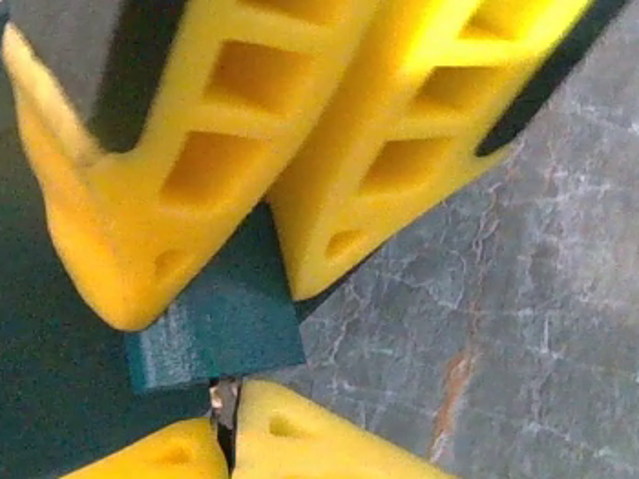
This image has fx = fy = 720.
### How far into the scene is the spot at pixel (17,419), counting from the camera?
(a) 11cm (b) 20cm
(a) 11cm

### Checking: how far is the spot at pixel (408,255) from my camera right now?
(a) 21cm (b) 11cm
(a) 21cm

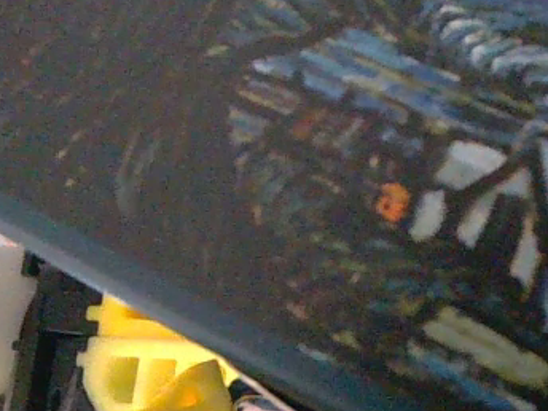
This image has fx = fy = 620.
### How far into the scene is the spot at pixel (105,311), counting from the camera?
(a) 4cm (b) 2cm (c) 16cm (d) 8cm
(c) 16cm

### Checking: how far is the spot at pixel (443,352) from my camera right now?
(a) 3cm (b) 6cm
(b) 6cm

